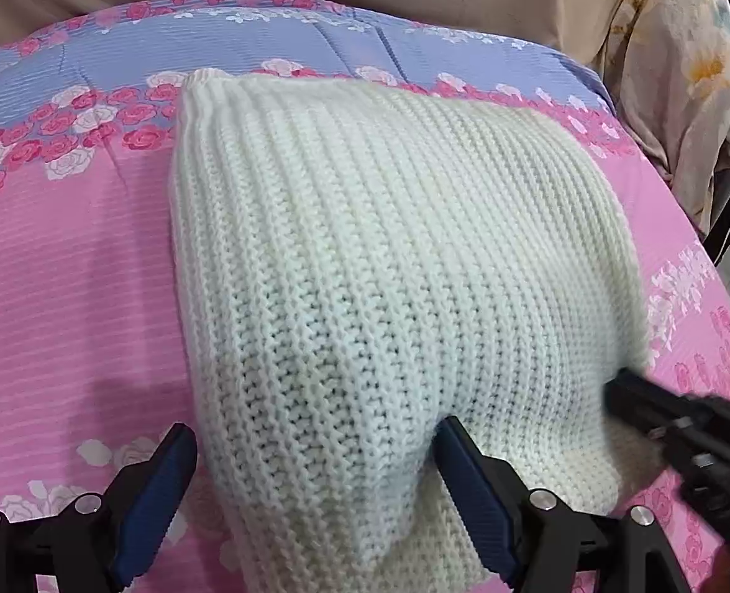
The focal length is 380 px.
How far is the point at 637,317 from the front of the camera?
0.524ft

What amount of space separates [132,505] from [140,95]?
302 mm

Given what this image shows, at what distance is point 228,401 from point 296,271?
0.04 metres

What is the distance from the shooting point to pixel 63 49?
0.24m

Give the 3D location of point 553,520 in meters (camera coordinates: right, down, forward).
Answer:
(0.042, 0.045, 0.065)

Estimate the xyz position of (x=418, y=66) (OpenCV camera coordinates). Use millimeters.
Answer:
(67, -255, 371)

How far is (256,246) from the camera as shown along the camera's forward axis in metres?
0.11

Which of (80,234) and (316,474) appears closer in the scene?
(316,474)

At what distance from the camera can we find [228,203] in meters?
0.12

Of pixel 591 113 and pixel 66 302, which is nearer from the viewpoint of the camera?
pixel 66 302

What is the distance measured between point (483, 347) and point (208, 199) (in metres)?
0.10

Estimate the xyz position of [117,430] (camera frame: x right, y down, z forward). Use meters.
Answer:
(-0.100, 0.054, 0.126)

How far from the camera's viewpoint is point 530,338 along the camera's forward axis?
132mm

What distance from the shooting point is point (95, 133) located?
8.21 inches

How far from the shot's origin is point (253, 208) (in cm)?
11.8

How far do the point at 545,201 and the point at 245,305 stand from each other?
0.482 feet

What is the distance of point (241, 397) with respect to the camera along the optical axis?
0.325ft

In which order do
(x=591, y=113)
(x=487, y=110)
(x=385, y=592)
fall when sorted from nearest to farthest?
(x=385, y=592) < (x=487, y=110) < (x=591, y=113)

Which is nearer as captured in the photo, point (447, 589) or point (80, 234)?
point (447, 589)

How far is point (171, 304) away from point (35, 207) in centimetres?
12.5

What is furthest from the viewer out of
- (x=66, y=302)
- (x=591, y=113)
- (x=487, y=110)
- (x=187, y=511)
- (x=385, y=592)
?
(x=591, y=113)

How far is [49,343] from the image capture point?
0.438 feet

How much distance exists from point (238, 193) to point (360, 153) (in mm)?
48
